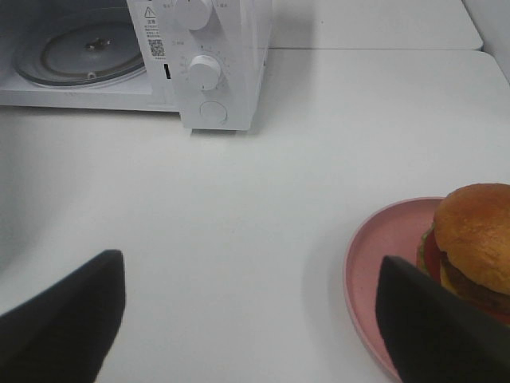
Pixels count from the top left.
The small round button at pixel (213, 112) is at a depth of 51.1 cm.
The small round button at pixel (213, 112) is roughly 3.4 cm across.
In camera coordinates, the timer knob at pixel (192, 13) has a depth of 40.3 cm.
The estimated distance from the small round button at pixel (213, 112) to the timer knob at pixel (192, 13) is 13.6 cm.
